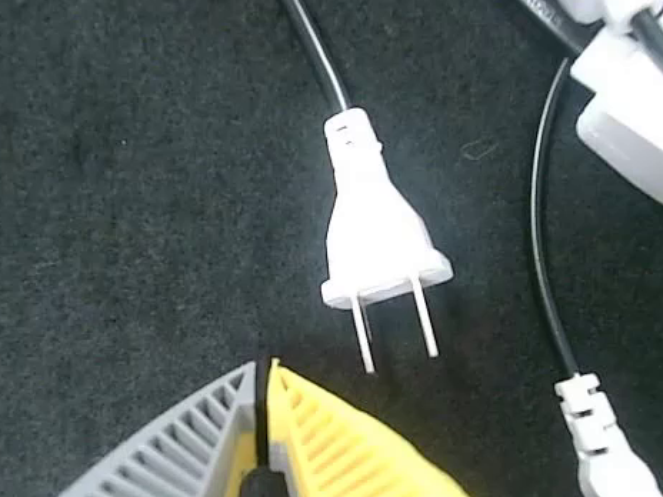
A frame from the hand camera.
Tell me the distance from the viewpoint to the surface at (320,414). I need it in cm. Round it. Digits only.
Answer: 11
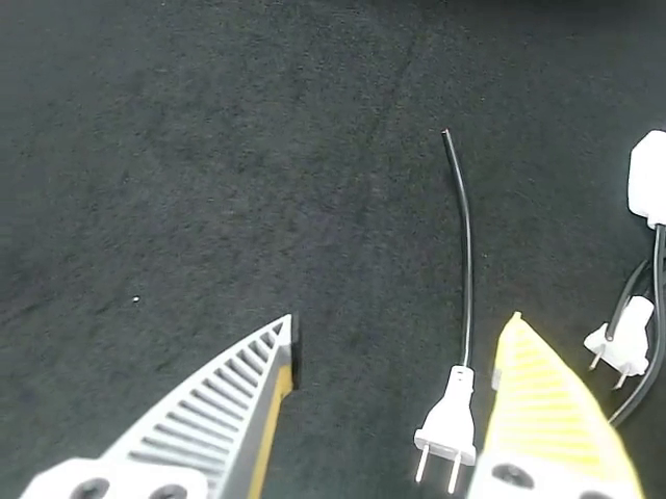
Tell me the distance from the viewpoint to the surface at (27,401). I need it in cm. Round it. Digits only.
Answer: 20
